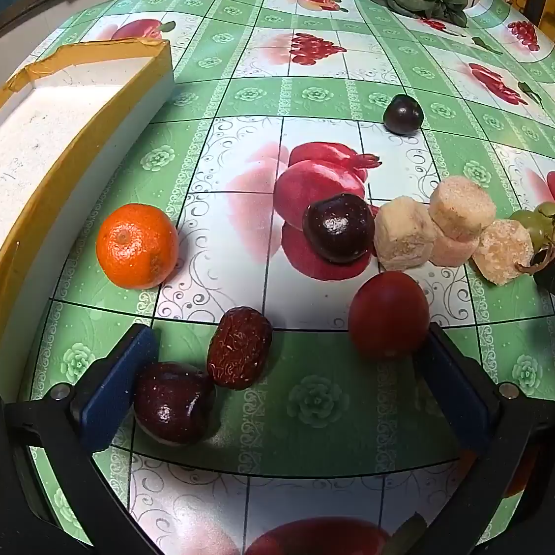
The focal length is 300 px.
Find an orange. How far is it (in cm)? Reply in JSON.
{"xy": [136, 247], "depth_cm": 10.4}
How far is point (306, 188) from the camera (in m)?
0.154
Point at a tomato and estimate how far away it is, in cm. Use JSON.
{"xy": [388, 314], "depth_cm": 9.2}
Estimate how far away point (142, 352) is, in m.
0.093
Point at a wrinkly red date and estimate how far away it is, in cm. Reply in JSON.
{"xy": [240, 342], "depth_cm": 9.4}
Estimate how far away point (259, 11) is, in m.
0.306
